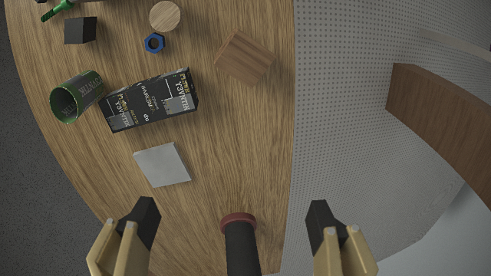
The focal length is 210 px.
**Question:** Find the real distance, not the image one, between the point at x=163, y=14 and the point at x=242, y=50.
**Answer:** Approximately 11 cm.

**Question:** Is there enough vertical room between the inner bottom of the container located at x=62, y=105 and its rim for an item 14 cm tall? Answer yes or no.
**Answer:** No.

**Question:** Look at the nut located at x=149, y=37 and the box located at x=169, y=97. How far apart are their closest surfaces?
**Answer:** Approximately 3 cm.

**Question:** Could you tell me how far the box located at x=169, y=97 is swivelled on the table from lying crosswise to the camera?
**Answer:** Approximately 10°.

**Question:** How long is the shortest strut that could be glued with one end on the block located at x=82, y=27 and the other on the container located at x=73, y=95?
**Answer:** Approximately 5 cm.

